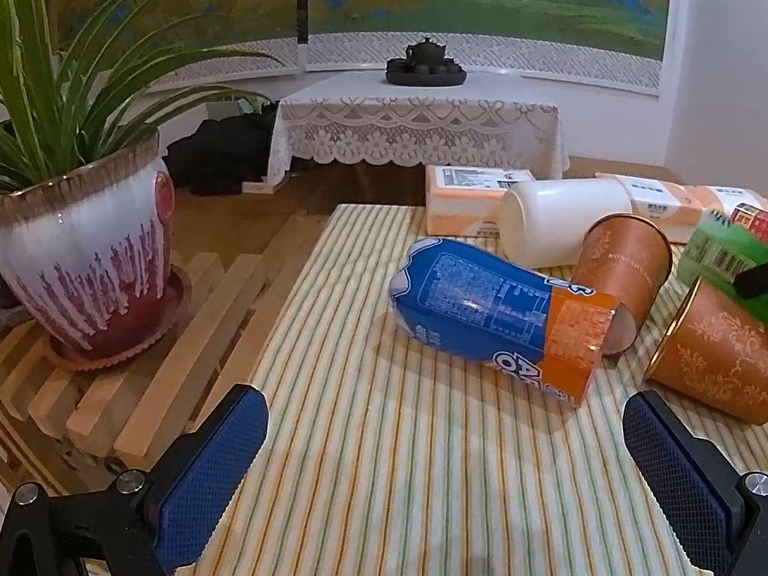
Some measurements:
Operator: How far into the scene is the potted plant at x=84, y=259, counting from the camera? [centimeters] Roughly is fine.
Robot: Approximately 20 centimeters
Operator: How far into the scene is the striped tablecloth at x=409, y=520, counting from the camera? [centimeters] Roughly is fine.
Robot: Approximately 17 centimeters
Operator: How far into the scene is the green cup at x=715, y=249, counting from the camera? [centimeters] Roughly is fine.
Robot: Approximately 26 centimeters
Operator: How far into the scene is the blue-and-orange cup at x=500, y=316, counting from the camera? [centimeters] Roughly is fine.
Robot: Approximately 22 centimeters
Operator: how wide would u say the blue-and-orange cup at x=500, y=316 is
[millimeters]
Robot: Approximately 56 millimeters
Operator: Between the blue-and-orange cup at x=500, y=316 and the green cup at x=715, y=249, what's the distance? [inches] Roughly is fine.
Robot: Approximately 7 inches
